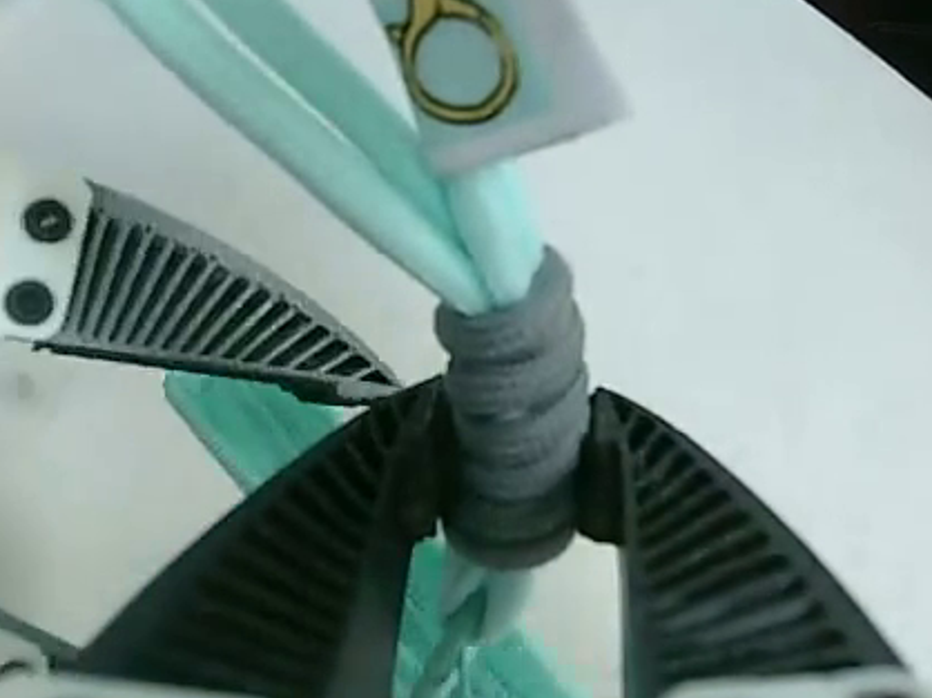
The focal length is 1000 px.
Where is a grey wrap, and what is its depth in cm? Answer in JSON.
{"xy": [518, 389], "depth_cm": 11.8}
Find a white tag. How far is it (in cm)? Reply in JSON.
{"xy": [505, 70], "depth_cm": 9.5}
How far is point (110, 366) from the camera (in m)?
0.395
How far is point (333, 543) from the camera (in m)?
0.100
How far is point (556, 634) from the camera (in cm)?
36.6
